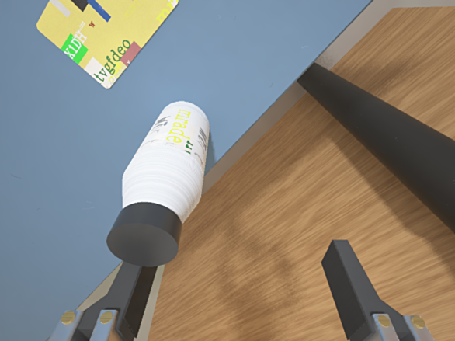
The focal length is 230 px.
Does reaching the bottle mean moving the hand left or right? Format: JSON Answer: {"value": "left"}
How far ahead of your fingertips is the card, counting only the way the gripper faces, in centimeters? Format: JSON Answer: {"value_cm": 11}
How much approach distance remains between the fingertips and the spot at pixel x=64, y=279, in centimeters? Format: JSON Answer: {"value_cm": 10}
How big is the sideways gap from the hand to the card, and which way, in centimeters? Format: JSON Use signs: + is right. Answer: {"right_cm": -10}
Which direction and how far sideways to align the fingertips with the spot at pixel x=123, y=120, in centimeters? Format: JSON Positive means right. Answer: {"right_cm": -10}
Is the spot at pixel x=410, y=289 positioned to the left or right of the gripper in this frame? Format: JSON Answer: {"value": "right"}
Looking down the gripper's axis, how far ahead of the tips is the spot at pixel x=410, y=289, in centimeters? Format: JSON Answer: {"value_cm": 9}
